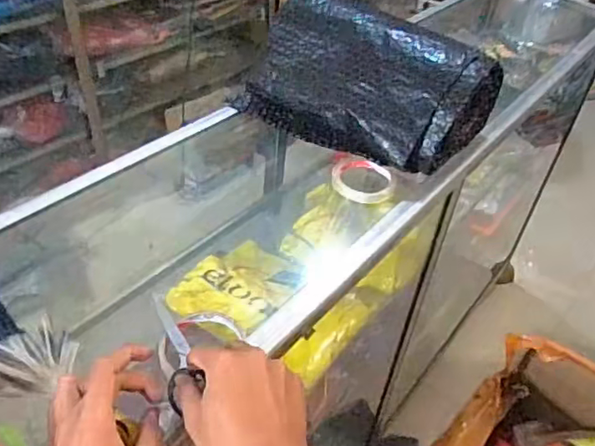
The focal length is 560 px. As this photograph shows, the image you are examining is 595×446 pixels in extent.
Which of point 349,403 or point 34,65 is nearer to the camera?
point 349,403

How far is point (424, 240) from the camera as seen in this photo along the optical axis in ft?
2.990

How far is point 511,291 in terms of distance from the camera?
6.922 ft

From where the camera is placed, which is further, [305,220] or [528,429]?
[305,220]

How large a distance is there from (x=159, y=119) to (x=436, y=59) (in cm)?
167.8

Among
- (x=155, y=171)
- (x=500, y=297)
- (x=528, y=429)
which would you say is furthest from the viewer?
(x=155, y=171)

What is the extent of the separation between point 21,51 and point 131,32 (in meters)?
0.414

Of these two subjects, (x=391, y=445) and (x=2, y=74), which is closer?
(x=391, y=445)

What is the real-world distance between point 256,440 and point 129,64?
1.912m

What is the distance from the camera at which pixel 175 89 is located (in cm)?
228.2

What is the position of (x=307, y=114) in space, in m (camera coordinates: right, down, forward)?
(0.015, -0.170, 0.863)

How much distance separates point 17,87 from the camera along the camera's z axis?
69.93 inches

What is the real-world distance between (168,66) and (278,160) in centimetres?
130.7

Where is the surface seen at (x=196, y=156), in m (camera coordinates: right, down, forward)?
(-0.497, -0.330, 2.776)

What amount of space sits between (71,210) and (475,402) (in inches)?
76.01

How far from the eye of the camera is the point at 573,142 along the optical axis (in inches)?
104.59

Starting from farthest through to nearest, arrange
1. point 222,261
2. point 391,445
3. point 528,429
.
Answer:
point 391,445 → point 222,261 → point 528,429

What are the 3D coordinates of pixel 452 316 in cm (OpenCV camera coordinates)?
(52.8, 31.5, 191.6)

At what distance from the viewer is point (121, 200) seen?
252.5 centimetres

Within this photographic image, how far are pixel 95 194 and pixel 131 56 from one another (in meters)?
0.646

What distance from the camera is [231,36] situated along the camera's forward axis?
2.481 meters

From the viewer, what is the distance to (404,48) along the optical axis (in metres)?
0.815

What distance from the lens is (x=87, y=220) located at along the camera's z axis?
7.806 feet
